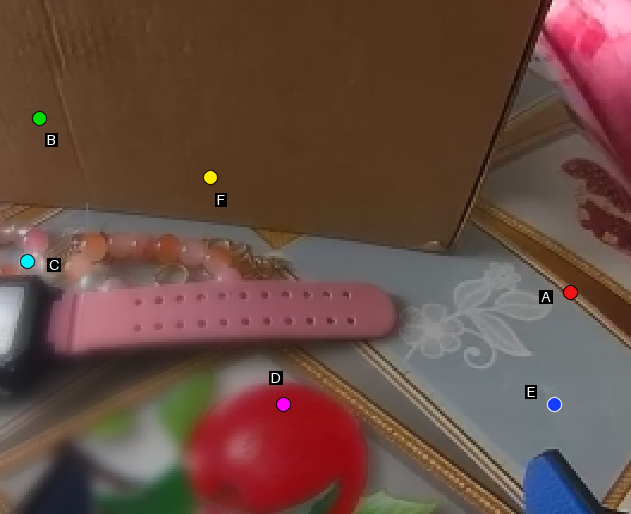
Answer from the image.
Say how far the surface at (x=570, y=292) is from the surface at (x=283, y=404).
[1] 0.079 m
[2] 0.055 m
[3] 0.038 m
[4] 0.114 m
[4]
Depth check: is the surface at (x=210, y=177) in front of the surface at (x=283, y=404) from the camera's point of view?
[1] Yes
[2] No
[2]
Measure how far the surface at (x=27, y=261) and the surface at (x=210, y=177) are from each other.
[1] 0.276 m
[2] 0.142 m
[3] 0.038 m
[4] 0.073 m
[4]
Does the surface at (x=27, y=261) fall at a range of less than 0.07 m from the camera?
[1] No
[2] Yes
[1]
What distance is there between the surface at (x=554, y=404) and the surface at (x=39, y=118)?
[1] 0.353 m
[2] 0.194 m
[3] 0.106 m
[2]
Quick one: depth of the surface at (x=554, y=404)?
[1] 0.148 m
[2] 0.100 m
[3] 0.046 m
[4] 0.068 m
[1]
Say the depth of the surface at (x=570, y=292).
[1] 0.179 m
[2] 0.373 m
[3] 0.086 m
[1]
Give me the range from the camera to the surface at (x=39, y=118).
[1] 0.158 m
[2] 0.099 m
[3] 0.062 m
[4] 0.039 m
[1]
